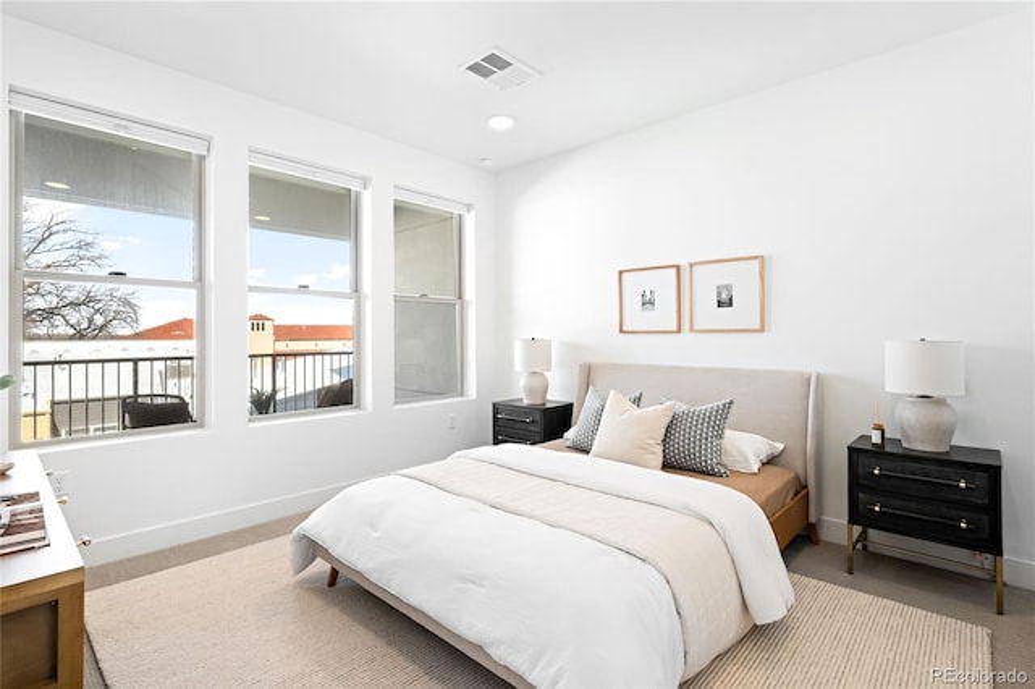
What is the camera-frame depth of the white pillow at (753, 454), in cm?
299.6
